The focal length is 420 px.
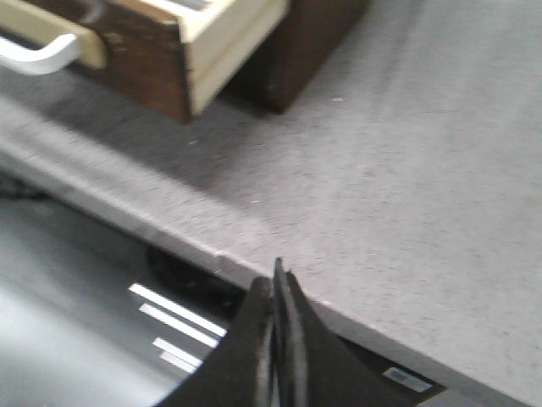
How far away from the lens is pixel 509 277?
14.09 inches

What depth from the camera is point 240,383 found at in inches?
2.64

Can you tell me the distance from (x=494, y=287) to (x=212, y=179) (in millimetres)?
262

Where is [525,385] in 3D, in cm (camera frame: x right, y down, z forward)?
(18.8, 14.0, 30.7)

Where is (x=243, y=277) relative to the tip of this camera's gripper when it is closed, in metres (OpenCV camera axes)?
(-0.025, 0.041, 0.243)

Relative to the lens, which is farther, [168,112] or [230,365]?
[168,112]

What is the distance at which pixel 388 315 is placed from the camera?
33.0 centimetres

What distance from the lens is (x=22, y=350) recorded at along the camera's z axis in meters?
1.13

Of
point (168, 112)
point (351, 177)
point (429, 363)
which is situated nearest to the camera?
point (168, 112)

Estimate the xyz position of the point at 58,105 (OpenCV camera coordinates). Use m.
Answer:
(-0.215, -0.090, 0.432)

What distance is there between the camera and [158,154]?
0.41 meters

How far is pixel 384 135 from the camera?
44.7 cm

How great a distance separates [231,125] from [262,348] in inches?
14.69

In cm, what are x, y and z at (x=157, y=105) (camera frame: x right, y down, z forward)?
(-7.6, -6.0, 28.6)

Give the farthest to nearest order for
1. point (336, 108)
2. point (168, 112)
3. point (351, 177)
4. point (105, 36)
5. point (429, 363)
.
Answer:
1. point (336, 108)
2. point (351, 177)
3. point (429, 363)
4. point (168, 112)
5. point (105, 36)

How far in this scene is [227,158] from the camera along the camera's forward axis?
410 mm

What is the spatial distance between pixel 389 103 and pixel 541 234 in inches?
7.91

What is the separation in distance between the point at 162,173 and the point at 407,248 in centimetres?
23.3

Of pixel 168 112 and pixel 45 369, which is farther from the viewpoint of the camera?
pixel 45 369

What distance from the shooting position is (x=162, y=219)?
36.5cm

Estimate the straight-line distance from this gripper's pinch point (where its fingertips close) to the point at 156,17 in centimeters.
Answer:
17.7

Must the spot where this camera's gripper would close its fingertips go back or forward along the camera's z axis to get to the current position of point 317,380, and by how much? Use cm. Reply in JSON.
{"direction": "back", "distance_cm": 4.9}

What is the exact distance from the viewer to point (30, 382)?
1.08m

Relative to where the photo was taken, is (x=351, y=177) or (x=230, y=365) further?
(x=351, y=177)

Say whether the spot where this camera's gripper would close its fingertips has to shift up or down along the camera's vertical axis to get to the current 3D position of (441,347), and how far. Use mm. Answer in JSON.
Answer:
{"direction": "down", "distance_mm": 84}

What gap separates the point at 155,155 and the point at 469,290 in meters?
0.30

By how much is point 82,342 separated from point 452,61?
1122 mm
